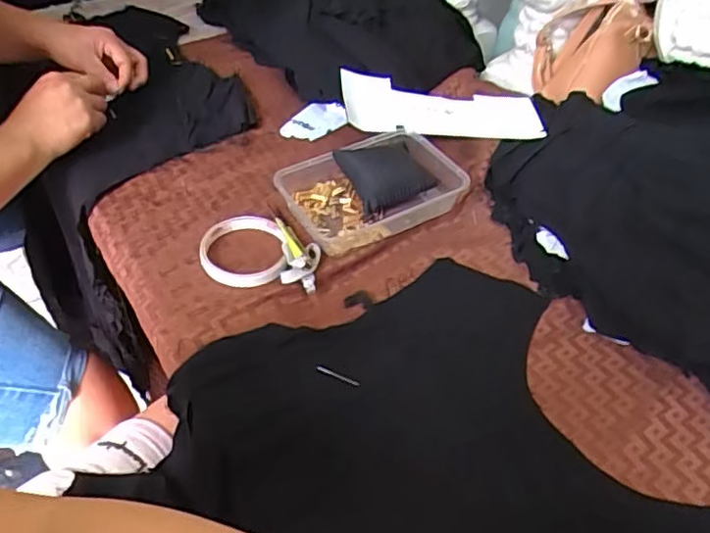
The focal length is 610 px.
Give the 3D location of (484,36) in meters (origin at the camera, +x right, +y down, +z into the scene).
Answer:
(0.212, -0.374, 0.985)

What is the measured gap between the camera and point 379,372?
499mm

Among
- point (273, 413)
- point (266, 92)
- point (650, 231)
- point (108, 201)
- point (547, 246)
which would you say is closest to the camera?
point (273, 413)

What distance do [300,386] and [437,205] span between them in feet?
0.783

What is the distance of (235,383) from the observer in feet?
1.552

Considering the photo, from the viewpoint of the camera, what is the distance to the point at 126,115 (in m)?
0.724

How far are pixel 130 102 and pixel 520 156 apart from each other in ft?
1.521

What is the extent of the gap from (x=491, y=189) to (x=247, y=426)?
0.361 meters

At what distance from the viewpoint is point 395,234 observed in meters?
0.610

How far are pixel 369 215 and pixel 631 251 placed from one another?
0.244 meters

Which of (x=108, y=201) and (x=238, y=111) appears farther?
(x=238, y=111)

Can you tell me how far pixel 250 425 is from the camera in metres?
0.448

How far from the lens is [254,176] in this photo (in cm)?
65.8

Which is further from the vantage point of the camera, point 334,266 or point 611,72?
point 611,72

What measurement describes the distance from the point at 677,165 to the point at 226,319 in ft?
1.328

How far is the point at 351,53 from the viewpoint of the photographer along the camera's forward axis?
2.454 feet

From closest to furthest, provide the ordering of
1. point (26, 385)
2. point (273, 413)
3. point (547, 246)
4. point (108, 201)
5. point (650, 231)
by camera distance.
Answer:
point (273, 413) → point (650, 231) → point (547, 246) → point (108, 201) → point (26, 385)

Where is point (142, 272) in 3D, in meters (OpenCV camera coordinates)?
(-0.194, 0.006, 0.554)

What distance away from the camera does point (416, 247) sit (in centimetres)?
61.3

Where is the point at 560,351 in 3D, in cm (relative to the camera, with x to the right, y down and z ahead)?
(18.1, 7.5, 53.2)

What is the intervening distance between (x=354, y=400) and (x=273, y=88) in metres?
0.468

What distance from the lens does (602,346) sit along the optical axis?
1.763 feet

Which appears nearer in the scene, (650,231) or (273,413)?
(273,413)
